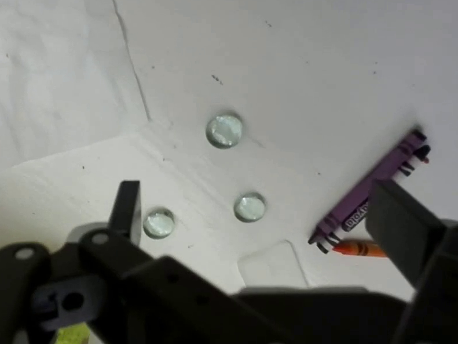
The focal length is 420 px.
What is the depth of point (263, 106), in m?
0.23
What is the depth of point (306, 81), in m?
0.23
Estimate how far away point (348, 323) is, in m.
0.09
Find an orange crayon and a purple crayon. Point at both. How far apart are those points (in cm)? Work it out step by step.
Orange crayon: pixel (362, 250), depth: about 26.8 cm
Purple crayon: pixel (342, 209), depth: about 25.7 cm
Gap in the image plane: about 3.2 cm
Depth gap = 26.8 - 25.7 = 1.1 cm
Distance = sqrt(gap in the image plane^2 + depth gap^2) = sqrt(3.2^2 + 1.1^2) = 3.4 cm
